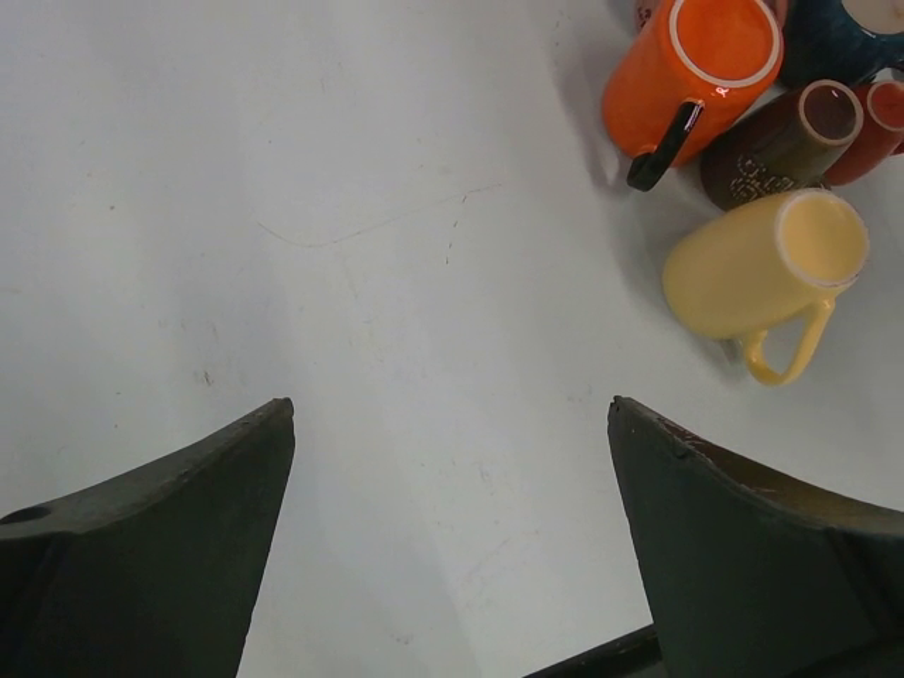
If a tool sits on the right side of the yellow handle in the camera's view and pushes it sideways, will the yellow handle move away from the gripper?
no
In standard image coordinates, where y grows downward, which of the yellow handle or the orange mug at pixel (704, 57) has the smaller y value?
the orange mug
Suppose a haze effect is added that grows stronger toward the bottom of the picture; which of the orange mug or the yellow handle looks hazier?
the yellow handle
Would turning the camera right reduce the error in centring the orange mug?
yes
